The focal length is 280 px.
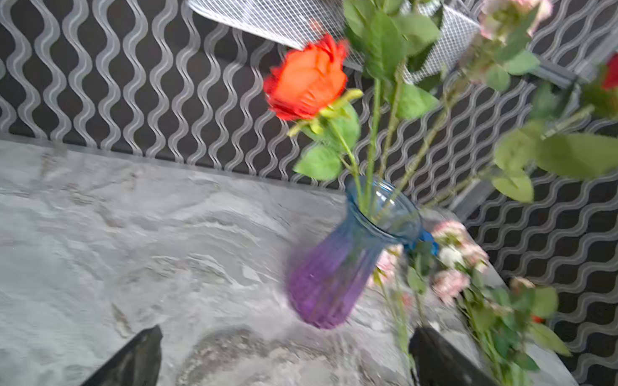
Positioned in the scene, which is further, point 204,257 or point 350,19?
point 204,257

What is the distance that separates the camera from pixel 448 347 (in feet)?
0.28

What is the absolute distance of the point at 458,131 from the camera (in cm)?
72.0

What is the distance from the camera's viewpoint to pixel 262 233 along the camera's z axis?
1.776 ft

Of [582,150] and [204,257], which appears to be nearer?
[582,150]

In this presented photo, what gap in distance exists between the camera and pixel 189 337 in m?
0.36

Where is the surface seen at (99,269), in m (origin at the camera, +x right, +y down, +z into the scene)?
(-0.294, 0.101, 0.376)

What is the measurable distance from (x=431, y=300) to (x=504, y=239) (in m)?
0.35

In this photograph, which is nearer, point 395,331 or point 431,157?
point 395,331

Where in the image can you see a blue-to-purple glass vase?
(333,274)

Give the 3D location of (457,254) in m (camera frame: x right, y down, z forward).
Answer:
(0.320, 0.125, 0.637)

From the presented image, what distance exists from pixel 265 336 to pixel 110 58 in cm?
50.1

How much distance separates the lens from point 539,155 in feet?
0.93

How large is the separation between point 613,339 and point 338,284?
0.59m

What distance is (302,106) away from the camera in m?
0.24

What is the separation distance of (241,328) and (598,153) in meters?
0.42

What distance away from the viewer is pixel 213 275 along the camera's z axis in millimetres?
439

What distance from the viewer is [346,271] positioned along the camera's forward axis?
0.38m
